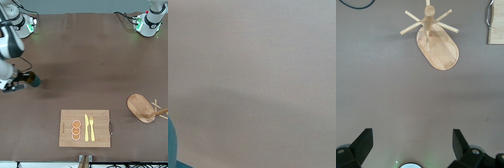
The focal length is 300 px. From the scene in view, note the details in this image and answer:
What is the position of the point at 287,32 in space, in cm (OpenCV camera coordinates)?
(3.1, -4.8, 28.9)

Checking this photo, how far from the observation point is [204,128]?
30.5cm

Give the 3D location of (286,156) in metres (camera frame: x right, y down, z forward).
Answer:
(0.035, 0.076, 0.324)

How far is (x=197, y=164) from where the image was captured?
316mm

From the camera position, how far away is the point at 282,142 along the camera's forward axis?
0.32 metres

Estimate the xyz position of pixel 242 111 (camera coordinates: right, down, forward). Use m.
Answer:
(-0.010, 0.027, 0.305)

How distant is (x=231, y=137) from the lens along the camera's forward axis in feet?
1.02

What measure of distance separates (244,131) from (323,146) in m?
0.08

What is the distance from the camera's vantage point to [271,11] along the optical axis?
0.924ft

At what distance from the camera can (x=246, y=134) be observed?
0.31 metres

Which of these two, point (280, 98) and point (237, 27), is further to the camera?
point (280, 98)

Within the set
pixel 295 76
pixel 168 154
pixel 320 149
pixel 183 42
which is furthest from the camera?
pixel 320 149

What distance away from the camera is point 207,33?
0.920 ft

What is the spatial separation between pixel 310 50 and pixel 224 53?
0.08 m

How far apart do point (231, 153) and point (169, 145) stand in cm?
15.9

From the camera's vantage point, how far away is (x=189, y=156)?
31.2 centimetres

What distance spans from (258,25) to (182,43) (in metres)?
0.07

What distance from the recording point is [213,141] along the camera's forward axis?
1.018ft

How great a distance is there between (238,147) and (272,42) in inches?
4.44

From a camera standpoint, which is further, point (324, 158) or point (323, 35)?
point (324, 158)

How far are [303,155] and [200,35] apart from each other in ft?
0.53

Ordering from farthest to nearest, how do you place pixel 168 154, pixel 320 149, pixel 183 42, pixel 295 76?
pixel 320 149 > pixel 295 76 > pixel 183 42 > pixel 168 154
